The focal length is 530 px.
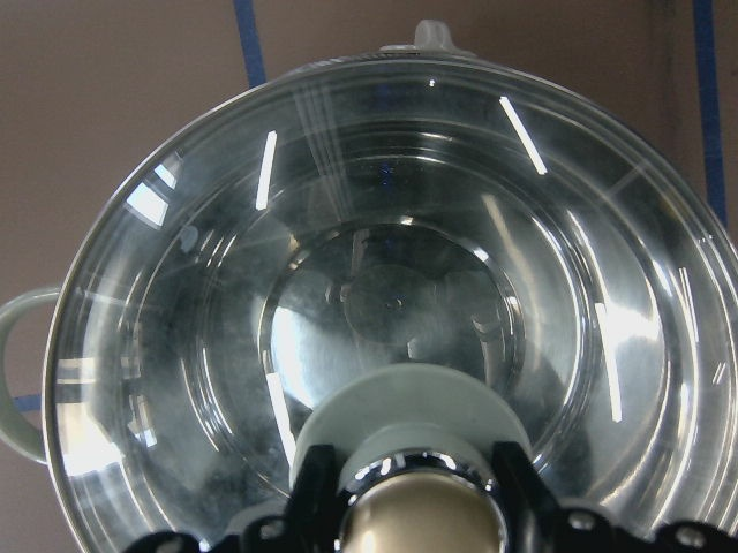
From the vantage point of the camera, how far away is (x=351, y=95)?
17.6 centimetres

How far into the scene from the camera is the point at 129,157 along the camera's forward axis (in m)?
0.300

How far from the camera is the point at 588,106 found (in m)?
0.165

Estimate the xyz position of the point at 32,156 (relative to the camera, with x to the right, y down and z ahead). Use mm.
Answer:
(-194, -66, 300)

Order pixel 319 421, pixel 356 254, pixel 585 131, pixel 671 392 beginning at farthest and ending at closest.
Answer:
pixel 356 254, pixel 671 392, pixel 585 131, pixel 319 421

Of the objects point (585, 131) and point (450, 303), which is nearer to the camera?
point (585, 131)

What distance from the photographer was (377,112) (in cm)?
18.5

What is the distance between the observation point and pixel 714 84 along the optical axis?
0.943ft

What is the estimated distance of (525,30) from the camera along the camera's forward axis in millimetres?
285

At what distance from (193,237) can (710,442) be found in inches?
7.98

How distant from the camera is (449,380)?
0.151m

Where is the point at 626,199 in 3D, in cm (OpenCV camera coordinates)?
(8.4, -2.4, 17.8)

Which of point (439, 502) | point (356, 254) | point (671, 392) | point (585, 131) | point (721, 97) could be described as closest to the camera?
point (439, 502)

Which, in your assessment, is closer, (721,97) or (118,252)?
(118,252)

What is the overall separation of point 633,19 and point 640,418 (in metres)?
0.209

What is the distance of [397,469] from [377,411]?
0.082 ft

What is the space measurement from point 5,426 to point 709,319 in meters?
0.251

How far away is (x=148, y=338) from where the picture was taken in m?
0.210

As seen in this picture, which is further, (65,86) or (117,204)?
(65,86)

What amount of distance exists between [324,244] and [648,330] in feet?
0.468

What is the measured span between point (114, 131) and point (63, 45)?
2.07 inches

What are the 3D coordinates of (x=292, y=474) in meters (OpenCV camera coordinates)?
(-0.023, 0.055, 0.147)

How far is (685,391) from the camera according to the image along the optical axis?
7.44 inches
